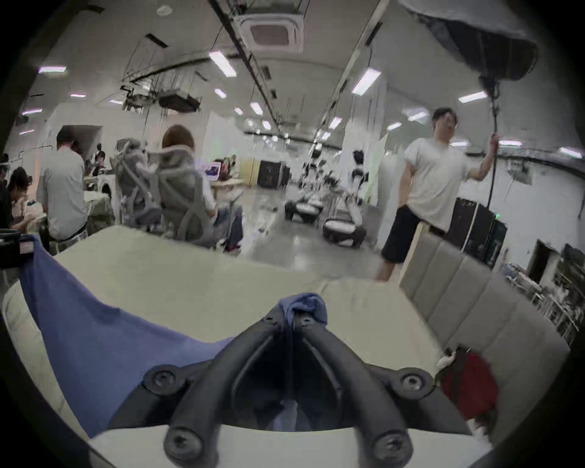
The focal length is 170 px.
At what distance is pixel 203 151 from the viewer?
5.17 meters

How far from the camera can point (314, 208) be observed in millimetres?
3576

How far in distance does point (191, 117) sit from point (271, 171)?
379.4 cm

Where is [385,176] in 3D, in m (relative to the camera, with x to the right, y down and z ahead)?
(1.676, -1.050, 2.737)

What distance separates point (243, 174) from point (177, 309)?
21.243 ft

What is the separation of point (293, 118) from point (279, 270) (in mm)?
7241

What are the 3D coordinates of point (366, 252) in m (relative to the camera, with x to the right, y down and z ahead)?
(1.193, 0.291, 2.619)

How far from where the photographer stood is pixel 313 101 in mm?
5305

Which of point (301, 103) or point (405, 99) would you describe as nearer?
point (405, 99)

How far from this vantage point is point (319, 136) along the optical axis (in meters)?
6.18

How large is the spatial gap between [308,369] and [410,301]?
0.92m

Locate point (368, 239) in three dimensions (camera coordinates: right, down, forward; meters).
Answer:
(1.415, 0.098, 3.032)

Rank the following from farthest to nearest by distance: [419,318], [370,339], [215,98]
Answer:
[215,98]
[419,318]
[370,339]

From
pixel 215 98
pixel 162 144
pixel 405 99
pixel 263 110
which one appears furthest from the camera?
pixel 263 110

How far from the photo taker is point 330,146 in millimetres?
6170

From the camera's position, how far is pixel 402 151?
2.17 meters

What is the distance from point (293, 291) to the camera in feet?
2.31

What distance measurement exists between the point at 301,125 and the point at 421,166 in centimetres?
666.0

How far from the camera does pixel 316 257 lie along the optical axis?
214.3 centimetres

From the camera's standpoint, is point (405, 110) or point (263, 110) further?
point (263, 110)

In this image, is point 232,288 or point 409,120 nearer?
point 232,288

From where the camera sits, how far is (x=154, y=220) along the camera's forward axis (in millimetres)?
1292

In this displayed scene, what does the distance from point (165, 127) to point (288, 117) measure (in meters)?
4.99
